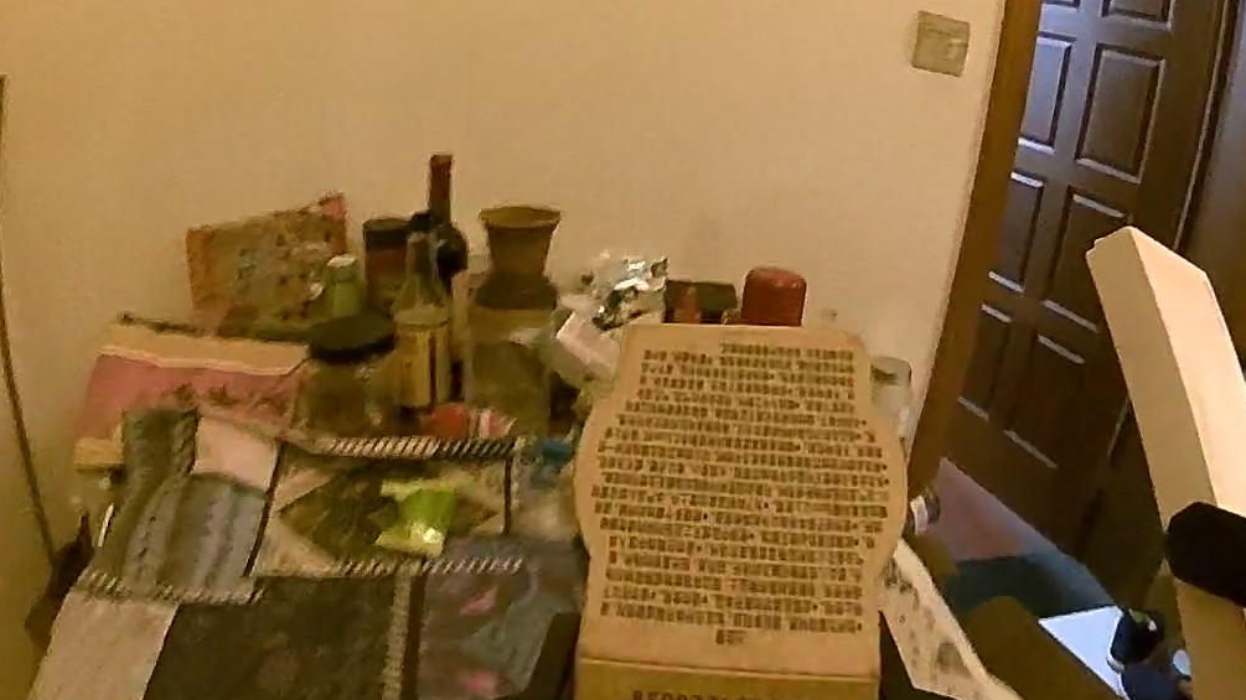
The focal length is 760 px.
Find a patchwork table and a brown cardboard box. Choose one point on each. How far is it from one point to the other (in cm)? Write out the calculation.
Patchwork table: pixel (248, 636), depth ≈ 48.5 cm
Brown cardboard box: pixel (732, 636), depth ≈ 10.0 cm
Offset in the image plane ≈ 38.0 cm
Depth offset = 48.5 − 10.0 = 38.5 cm
Distance = √(offset in the image plane² + depth offset²) = √(38.0² + 38.5²) = 54.1 cm
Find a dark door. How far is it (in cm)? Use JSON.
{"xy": [1115, 139], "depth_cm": 161.9}
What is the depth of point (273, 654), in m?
0.476
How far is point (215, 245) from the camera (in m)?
0.834
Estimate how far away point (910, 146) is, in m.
1.037
